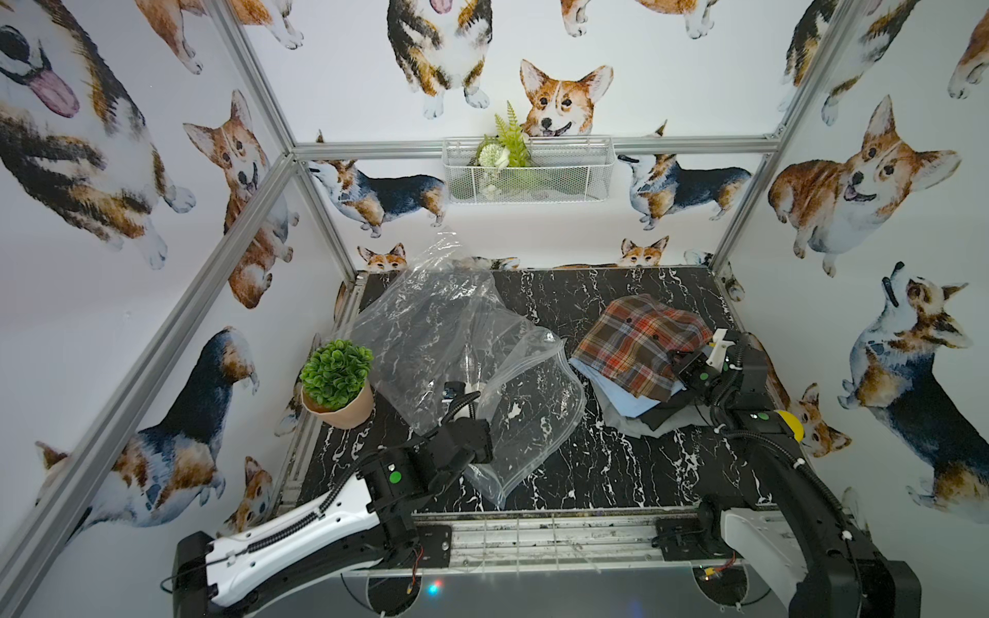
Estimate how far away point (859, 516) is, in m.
0.77
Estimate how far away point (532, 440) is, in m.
0.89
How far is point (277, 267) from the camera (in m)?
0.87
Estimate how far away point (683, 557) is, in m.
0.74
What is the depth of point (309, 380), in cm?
82.0
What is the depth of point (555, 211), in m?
1.12
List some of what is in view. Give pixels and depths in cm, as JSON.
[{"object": "artificial fern with white flower", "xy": [509, 148], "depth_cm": 83.3}, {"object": "aluminium frame post", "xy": [830, 37], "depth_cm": 78.5}, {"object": "green plant in beige pot", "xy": [337, 390], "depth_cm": 82.5}]
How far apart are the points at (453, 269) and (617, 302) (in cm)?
55.6
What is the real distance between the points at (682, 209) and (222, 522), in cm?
129.6
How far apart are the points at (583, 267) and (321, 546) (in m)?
1.02
